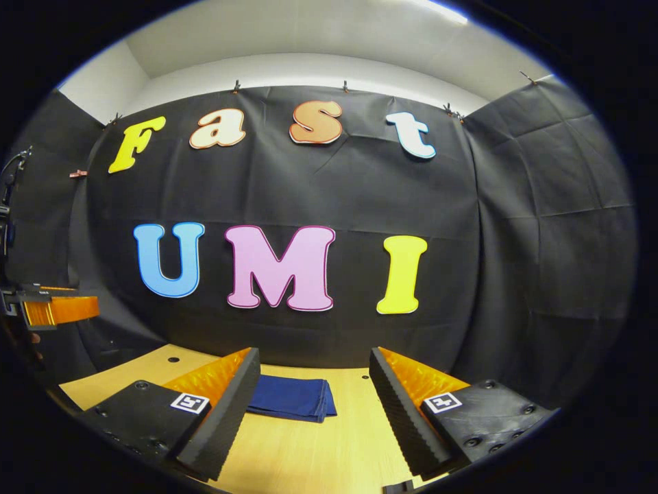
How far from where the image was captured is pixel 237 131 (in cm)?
74.5

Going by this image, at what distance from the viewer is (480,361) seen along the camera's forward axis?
60.8 centimetres

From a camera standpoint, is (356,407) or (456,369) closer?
(356,407)

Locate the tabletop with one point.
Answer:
(309, 460)

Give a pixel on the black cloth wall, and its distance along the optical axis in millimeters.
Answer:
(295, 192), 730 millimeters

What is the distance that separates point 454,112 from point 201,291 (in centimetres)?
158.0

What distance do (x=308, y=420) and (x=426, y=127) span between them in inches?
52.95

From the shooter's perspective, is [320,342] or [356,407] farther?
[320,342]

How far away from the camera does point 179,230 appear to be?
0.675 meters

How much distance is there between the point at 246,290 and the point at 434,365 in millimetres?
829

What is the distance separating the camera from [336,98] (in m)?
0.811

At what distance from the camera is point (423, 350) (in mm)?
729

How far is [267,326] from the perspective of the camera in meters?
0.701

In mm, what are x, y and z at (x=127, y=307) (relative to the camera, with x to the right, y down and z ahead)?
(-927, 314, 668)

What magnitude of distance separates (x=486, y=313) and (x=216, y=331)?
1.061 meters

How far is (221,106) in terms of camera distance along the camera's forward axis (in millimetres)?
752

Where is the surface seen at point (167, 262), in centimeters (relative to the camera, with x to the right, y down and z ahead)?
(-60.3, 6.3, 66.7)

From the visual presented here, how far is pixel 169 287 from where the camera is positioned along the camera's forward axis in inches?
25.85
